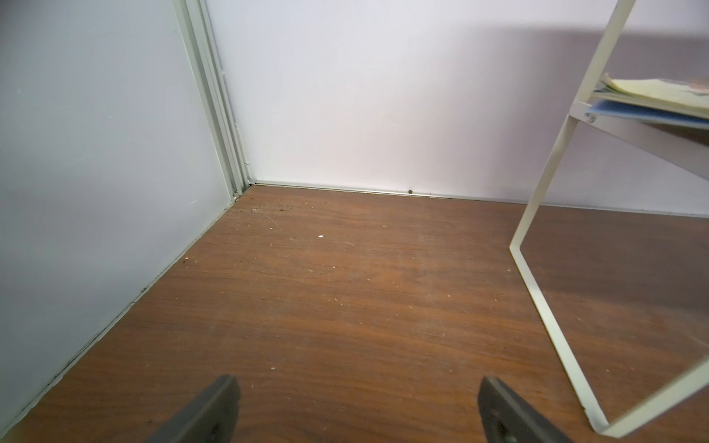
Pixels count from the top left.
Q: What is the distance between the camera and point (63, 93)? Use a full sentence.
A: Point (63, 93) has a depth from the camera of 9.2 in.
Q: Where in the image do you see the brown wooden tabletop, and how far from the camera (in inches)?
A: (346, 299), 11.0 in
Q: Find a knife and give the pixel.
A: I can't answer that: there isn't a knife in the photo.
